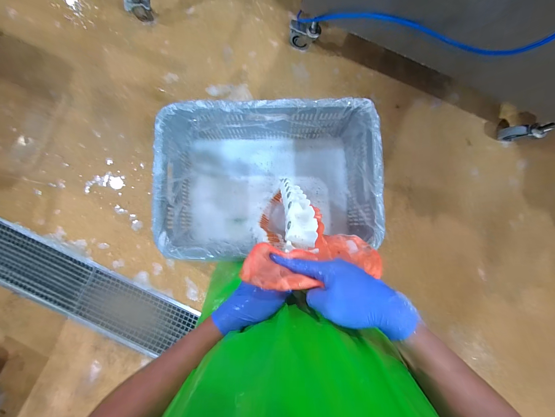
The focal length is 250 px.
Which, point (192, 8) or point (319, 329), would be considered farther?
point (192, 8)

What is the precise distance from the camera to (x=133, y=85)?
1436mm

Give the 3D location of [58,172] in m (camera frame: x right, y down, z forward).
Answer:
(-1.237, -0.205, 1.388)

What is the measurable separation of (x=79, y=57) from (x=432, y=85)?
204.1 cm

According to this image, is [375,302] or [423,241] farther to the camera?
[423,241]

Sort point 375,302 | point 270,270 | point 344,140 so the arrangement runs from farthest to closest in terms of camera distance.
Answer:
1. point 344,140
2. point 270,270
3. point 375,302

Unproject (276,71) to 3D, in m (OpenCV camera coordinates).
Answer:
(-0.008, -0.816, 1.466)

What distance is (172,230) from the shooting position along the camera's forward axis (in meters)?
0.576

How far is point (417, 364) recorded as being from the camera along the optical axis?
0.916 ft

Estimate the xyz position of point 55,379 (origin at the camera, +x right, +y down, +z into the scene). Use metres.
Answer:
(-1.221, 0.936, 1.351)

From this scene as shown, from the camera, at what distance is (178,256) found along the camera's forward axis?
1.811 feet

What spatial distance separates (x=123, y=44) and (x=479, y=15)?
5.719 feet

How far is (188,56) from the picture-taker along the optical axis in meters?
1.505

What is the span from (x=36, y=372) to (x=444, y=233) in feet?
7.728

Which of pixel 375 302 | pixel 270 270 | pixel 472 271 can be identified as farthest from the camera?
pixel 472 271

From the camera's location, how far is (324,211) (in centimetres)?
77.1

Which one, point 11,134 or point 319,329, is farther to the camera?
point 11,134

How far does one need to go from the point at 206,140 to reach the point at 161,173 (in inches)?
9.50

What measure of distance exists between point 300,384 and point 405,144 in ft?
5.056

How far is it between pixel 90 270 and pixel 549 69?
2.605m

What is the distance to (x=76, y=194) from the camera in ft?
4.567

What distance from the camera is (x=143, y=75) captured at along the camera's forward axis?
1.444 meters

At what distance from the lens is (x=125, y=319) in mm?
1343
